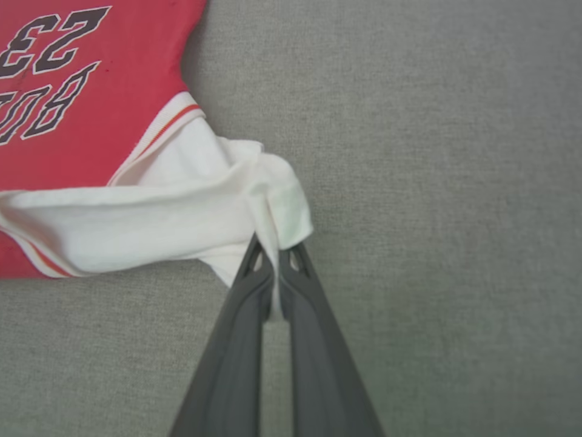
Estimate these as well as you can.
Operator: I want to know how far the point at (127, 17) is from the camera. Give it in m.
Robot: Somewhere near 0.21 m.
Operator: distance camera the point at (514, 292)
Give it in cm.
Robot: That's 14 cm.
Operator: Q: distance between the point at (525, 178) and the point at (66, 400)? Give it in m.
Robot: ~0.26 m
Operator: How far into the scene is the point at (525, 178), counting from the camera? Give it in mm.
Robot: Looks like 155 mm.
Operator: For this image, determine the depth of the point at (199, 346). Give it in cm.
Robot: Somewhere near 14 cm.
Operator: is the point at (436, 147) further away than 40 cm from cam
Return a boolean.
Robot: false
